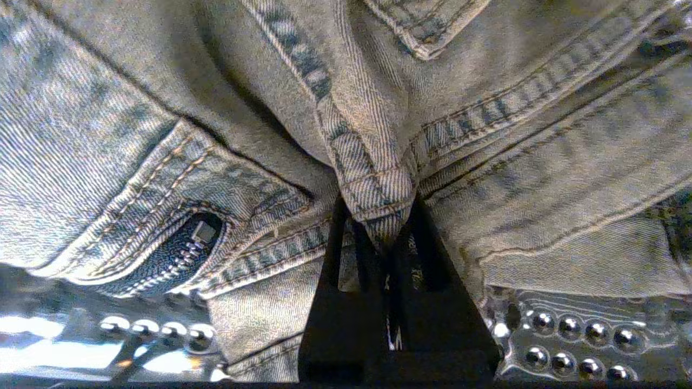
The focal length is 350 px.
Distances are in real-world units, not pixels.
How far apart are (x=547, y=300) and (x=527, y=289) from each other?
12mm

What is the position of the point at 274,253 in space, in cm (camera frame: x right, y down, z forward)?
(-3.0, 2.3, 14.1)

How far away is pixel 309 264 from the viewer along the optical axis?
140 mm

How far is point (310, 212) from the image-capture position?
0.140 m

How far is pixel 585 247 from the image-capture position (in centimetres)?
15.2

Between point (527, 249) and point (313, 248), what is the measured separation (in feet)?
0.312

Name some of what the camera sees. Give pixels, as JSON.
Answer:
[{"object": "faded denim garment", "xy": [162, 108]}, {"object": "zipper", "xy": [187, 254]}]

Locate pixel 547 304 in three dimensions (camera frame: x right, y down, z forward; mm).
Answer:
(95, 51, 164)

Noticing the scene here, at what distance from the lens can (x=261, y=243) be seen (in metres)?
0.141

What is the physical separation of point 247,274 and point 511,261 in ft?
0.383

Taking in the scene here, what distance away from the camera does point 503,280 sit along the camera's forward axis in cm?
16.2

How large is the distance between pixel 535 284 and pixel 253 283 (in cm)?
12.8

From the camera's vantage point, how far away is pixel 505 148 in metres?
0.142

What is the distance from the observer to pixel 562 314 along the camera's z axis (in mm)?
164

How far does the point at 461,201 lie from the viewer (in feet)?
0.481
